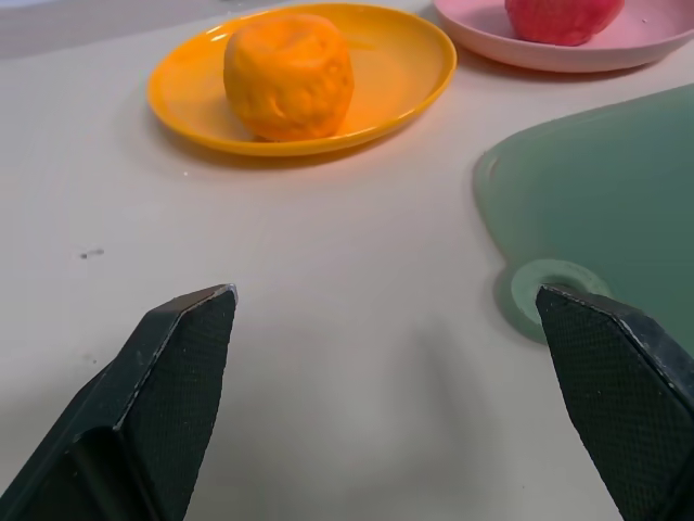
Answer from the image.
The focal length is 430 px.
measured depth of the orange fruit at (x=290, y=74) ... 202 mm
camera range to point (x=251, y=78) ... 206 mm
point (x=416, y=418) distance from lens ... 135 mm
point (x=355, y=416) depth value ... 136 mm
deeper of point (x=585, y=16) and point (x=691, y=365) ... point (x=585, y=16)
